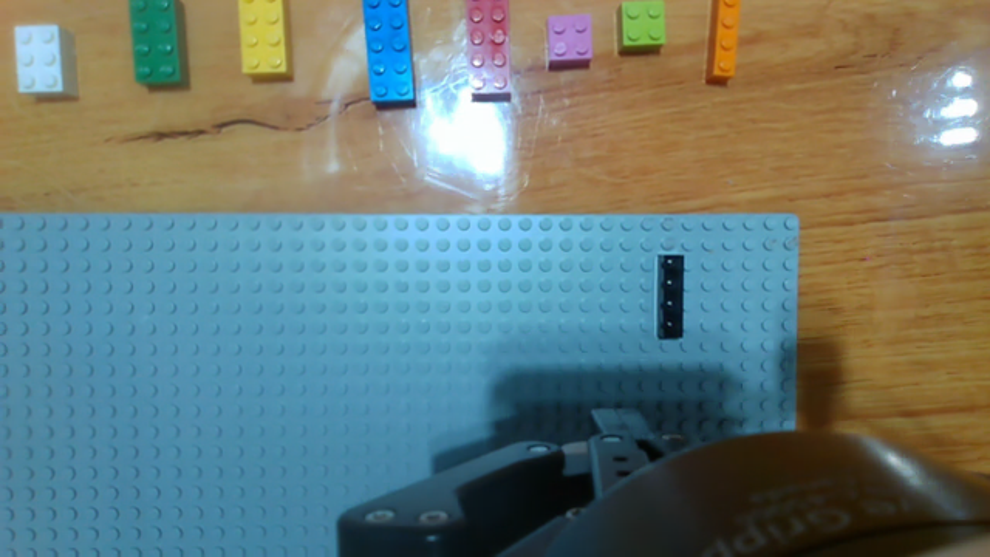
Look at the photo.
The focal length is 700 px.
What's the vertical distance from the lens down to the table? The camera is at 27.6 centimeters.
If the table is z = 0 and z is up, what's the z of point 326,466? It's 0.0 centimeters up.
